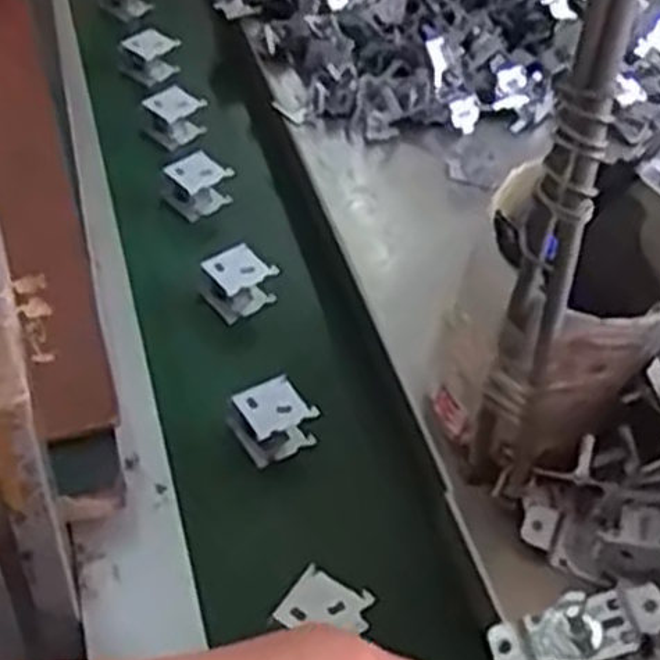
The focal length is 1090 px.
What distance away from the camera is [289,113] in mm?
673

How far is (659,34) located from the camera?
710mm

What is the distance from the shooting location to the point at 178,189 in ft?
2.14

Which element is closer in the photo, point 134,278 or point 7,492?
point 7,492

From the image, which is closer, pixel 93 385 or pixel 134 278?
pixel 93 385

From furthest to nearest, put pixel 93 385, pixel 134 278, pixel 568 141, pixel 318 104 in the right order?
pixel 318 104 > pixel 134 278 > pixel 93 385 > pixel 568 141

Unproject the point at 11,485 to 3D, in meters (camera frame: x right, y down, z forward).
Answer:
(-0.110, 0.054, 0.371)

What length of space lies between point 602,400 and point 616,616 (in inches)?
3.21

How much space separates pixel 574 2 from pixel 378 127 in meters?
0.16

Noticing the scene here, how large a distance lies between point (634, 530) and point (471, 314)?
104 millimetres

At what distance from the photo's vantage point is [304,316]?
0.60 meters

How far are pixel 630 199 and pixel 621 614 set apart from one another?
162 mm

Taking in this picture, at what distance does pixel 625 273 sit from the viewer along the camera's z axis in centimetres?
46.5

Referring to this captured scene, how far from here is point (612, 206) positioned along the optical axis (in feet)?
1.48

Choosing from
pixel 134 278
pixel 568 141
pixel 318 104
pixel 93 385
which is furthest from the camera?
pixel 318 104

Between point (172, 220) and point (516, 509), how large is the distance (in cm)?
28.7

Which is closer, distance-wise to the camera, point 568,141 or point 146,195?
point 568,141

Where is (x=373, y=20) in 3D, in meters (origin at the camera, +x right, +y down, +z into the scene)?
(0.028, -0.205, 0.720)

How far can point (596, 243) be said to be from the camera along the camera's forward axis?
1.500 ft

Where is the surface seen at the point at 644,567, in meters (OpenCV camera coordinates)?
(0.117, 0.089, 0.424)

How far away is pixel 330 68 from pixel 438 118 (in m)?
0.08

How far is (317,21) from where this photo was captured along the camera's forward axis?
717 millimetres

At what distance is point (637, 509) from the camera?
0.43 m
